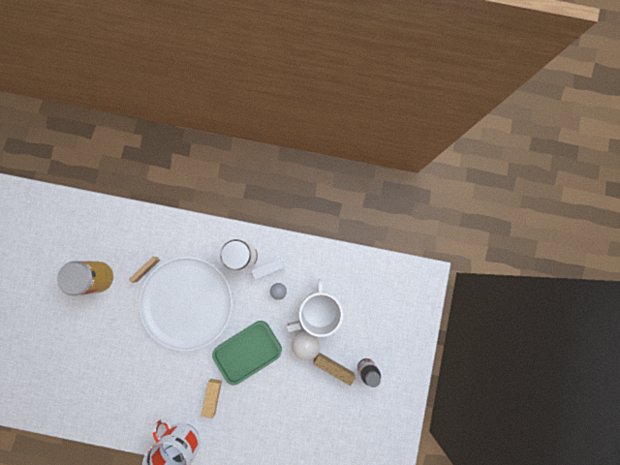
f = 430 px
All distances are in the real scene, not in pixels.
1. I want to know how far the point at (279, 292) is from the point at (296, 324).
82 millimetres
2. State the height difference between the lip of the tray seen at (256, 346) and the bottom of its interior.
15 millimetres
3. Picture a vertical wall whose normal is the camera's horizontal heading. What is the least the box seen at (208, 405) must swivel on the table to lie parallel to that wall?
79°
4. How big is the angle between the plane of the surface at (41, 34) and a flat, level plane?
90°
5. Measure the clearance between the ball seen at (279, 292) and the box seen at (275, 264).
25 millimetres
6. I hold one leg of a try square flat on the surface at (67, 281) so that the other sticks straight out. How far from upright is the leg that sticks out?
0°
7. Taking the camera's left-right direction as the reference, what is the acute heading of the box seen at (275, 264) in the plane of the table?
23°
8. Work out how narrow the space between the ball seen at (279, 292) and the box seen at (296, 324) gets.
58 millimetres
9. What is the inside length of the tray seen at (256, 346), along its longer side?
133 millimetres
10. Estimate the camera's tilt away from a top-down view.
4°
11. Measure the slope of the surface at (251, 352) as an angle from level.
0°
